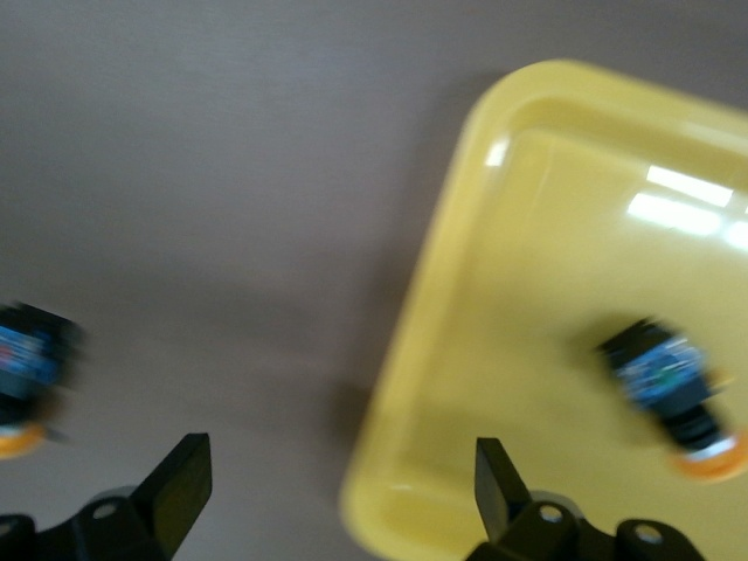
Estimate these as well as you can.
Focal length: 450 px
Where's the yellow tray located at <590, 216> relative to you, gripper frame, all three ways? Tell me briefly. 12.0cm right, 8.5cm up and 7.5cm forward from the fingertips.
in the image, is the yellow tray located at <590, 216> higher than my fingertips Yes.
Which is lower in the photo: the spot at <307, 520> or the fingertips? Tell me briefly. The spot at <307, 520> is lower in the photo.
